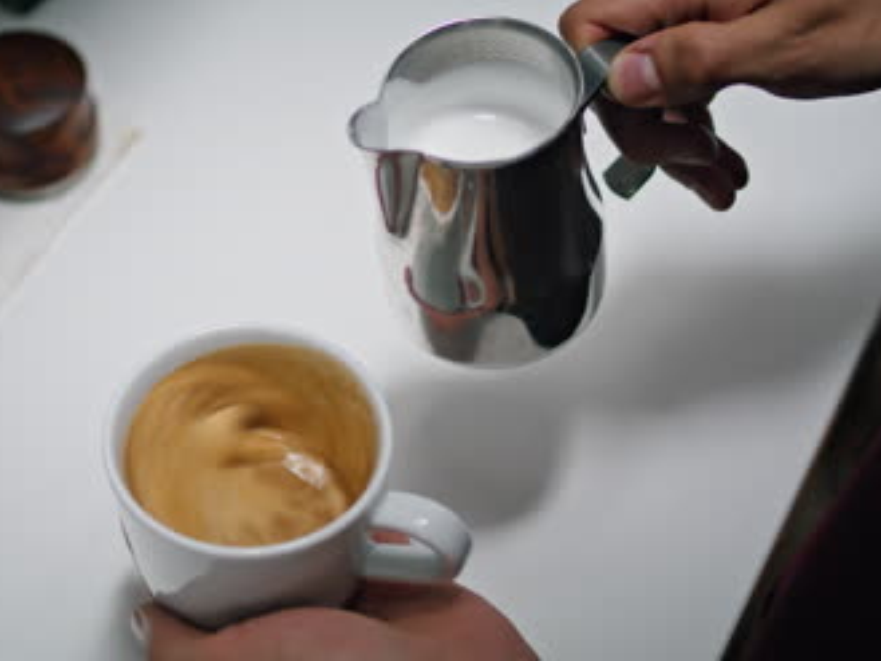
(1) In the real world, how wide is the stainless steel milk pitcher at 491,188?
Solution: That'd be about 3.5 in.
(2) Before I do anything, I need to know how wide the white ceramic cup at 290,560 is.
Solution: 3.5 in
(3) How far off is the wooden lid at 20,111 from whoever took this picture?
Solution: It's roughly 33.0 in from the lens.
